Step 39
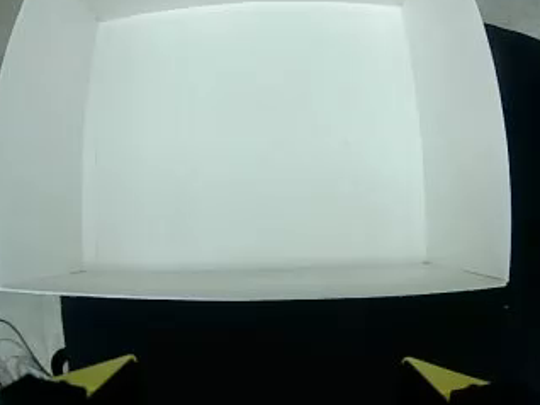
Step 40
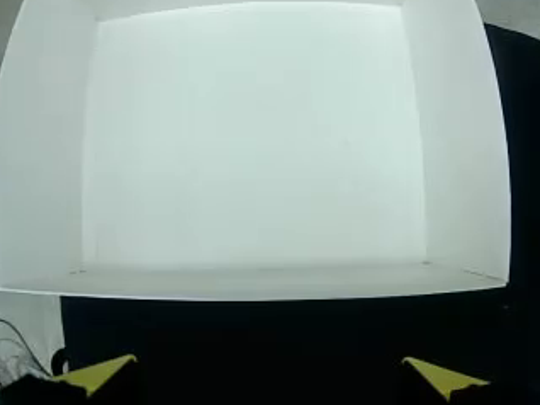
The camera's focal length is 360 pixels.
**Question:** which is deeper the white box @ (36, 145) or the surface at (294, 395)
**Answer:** the surface at (294, 395)

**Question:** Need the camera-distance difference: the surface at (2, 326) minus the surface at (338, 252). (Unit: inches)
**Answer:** approx. 30 in

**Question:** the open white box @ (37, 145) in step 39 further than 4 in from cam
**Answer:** yes

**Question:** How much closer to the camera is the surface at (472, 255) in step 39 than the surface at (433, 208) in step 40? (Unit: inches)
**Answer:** 3 in

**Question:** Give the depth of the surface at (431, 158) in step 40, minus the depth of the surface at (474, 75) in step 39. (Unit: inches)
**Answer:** 4 in

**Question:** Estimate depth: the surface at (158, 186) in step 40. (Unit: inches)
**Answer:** approx. 14 in

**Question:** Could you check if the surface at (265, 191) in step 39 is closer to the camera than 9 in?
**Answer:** no

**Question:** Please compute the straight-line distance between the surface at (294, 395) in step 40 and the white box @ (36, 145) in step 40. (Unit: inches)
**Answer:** approx. 14 in

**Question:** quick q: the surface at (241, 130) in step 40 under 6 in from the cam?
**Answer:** no

